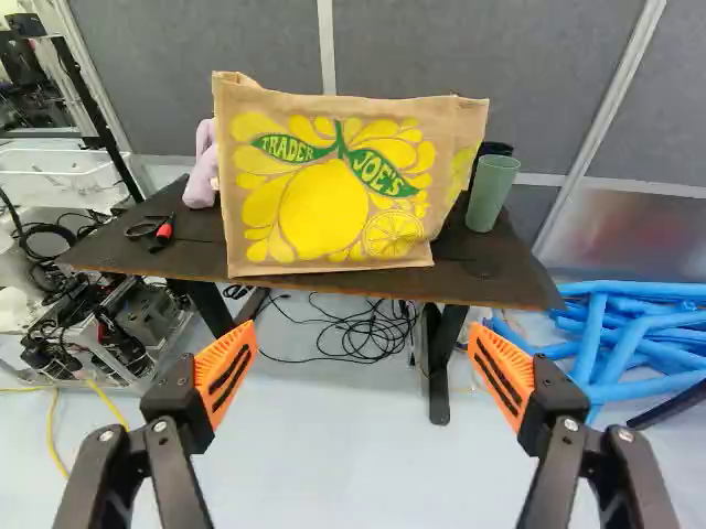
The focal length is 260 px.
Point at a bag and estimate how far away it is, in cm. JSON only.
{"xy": [332, 215], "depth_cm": 51.5}
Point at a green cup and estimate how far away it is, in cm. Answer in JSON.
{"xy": [492, 192], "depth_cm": 63.0}
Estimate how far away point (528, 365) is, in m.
0.135
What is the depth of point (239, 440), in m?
0.875
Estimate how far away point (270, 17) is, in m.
0.738
